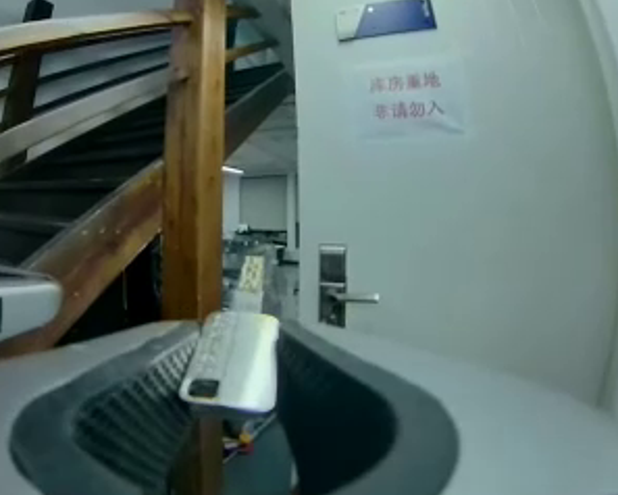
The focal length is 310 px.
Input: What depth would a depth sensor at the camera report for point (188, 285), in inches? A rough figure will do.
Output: 36
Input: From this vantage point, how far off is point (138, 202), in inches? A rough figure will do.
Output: 32
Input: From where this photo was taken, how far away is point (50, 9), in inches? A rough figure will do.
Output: 45
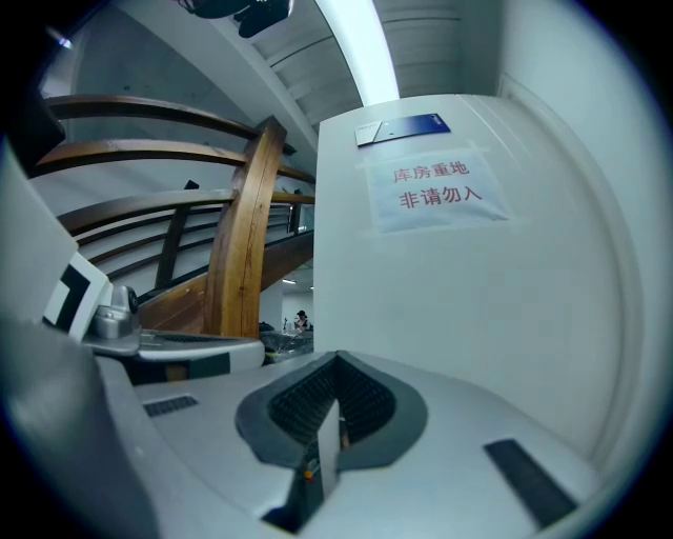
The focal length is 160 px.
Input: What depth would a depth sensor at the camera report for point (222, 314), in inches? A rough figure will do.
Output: 16
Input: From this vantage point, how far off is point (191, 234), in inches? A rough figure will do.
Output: 51
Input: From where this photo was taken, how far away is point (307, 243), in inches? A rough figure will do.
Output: 45
